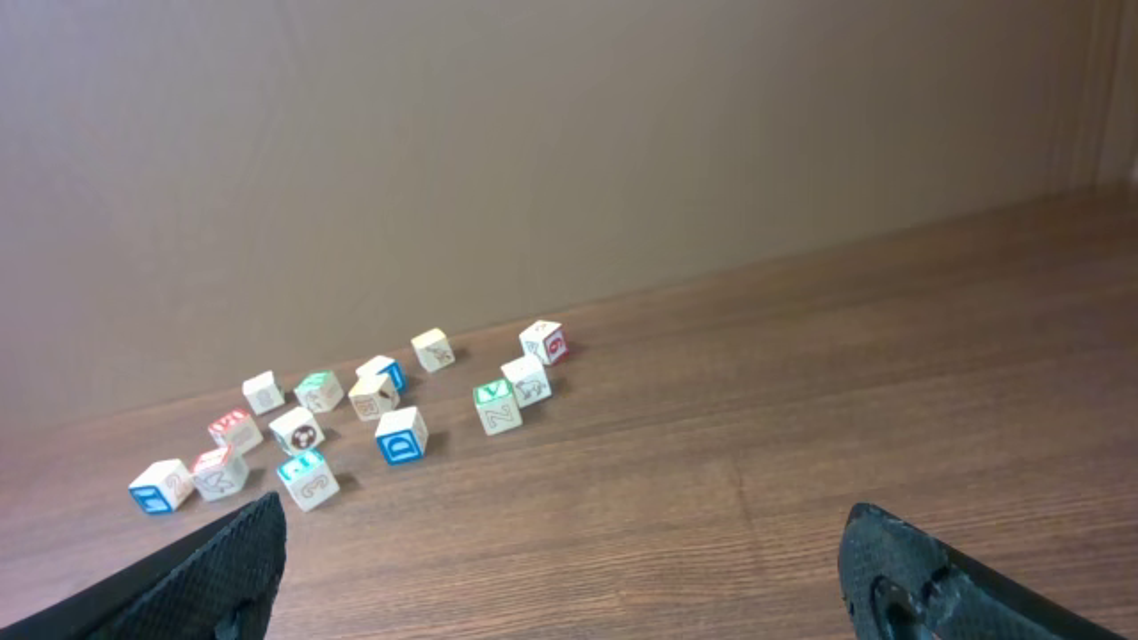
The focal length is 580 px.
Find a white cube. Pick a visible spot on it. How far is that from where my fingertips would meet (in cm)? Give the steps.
Where the fingertips would meet: at (562, 530), depth ≈ 9.5 cm
White cube: at (160, 489), depth ≈ 46.8 cm
Ahead = object depth − fingertip depth = 46.8 − 9.5 = 37.3 cm
Right of the fingertips ≈ -32.9 cm
Down from the fingertips ≈ 10.5 cm
Straight-line distance = √(ahead² + right² + down²) = √(37.3² + (-32.9)² + 10.5²) = 50.8 cm
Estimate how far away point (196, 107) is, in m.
0.551
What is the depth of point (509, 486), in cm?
39.7
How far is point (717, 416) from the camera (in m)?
0.406
